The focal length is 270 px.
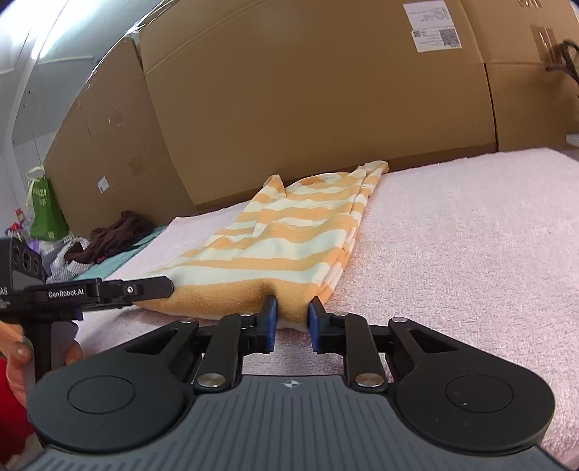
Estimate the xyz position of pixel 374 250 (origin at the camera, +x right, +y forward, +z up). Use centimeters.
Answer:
(6.8, 21.4, -1.2)

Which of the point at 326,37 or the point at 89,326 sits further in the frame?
the point at 326,37

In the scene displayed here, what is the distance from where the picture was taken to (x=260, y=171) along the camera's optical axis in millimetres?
521

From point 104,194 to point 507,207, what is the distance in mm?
1043

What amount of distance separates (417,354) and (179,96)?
60.1 cm

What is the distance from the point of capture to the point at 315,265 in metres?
0.17

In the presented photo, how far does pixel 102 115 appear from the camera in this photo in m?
0.61

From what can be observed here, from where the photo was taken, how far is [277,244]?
22.0 cm

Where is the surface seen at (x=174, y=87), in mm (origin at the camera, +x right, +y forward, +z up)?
(-252, 477, 319)

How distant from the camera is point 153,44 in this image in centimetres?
44.2

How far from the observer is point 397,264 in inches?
7.28

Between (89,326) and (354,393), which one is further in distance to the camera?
(89,326)

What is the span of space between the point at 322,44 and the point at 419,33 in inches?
6.39

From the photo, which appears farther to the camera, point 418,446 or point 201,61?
point 201,61

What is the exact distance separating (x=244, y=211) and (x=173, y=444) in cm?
38.8

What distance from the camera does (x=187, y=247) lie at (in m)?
0.42

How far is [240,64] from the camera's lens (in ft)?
1.37
